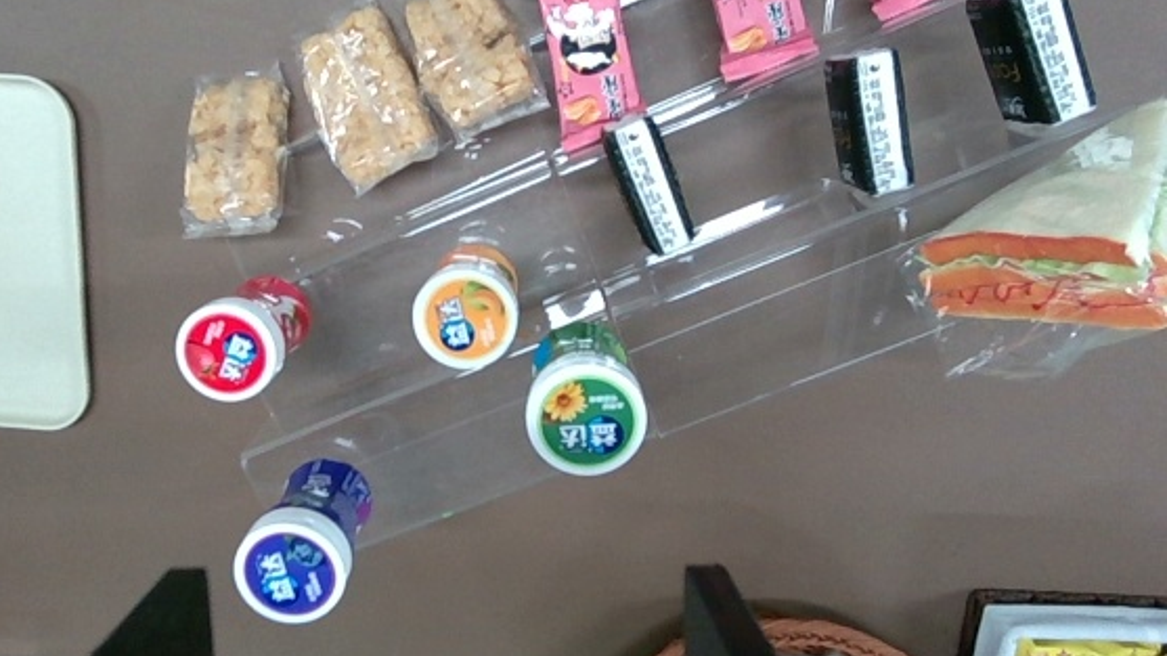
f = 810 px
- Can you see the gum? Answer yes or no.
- Yes
